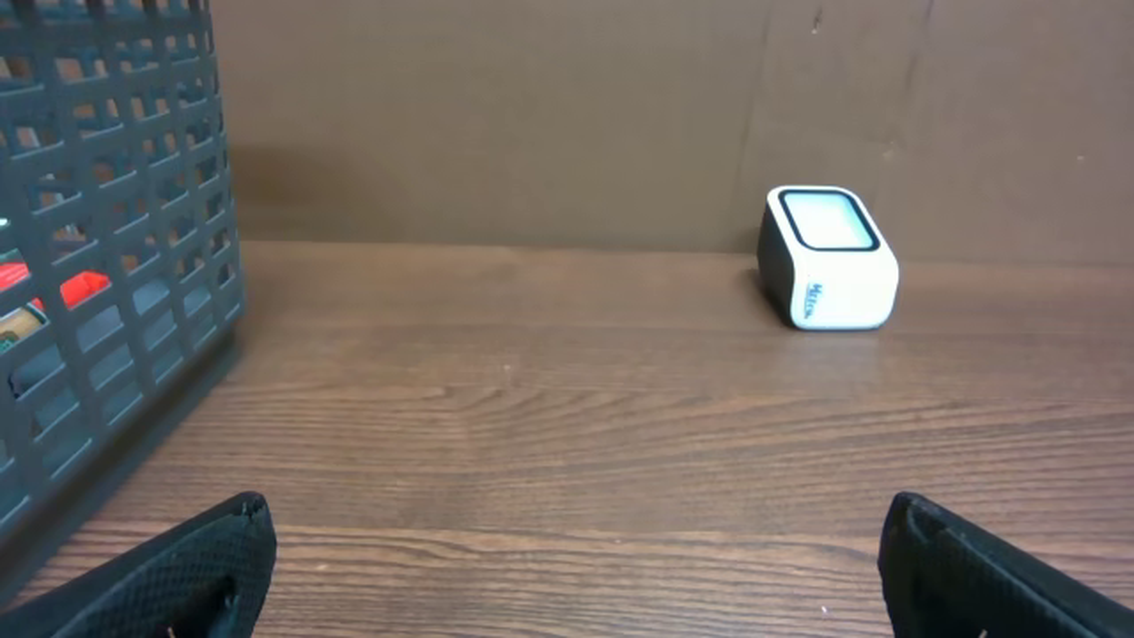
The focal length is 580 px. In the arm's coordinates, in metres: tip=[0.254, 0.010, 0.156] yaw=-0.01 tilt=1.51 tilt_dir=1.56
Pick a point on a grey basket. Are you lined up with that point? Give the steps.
Grey basket: pixel (116, 195)
Spot straight below the gripper: below the picture
Offset right in the picture ≈ -0.217 m
Offset up in the picture ≈ 0.199 m
Picture right, in the arm's axes = (cos(yaw), sin(yaw)) = (cos(-0.01), sin(-0.01)) = (1.000, -0.010)
Picture up, in the arm's axes = (-sin(yaw), cos(yaw)) = (0.010, 1.000)
Move = offset right × picture right + offset up × picture up = -0.217 × (1.000, -0.010) + 0.199 × (0.010, 1.000) = (-0.215, 0.201) m
Goal = tip + move = (0.254, 0.010) + (-0.215, 0.201) = (0.039, 0.211) m
Length of the move = √((-0.215)² + 0.201²) = 0.294 m
Lined up (within 0.02 m)? 0.294 ≥ 0.02, so no
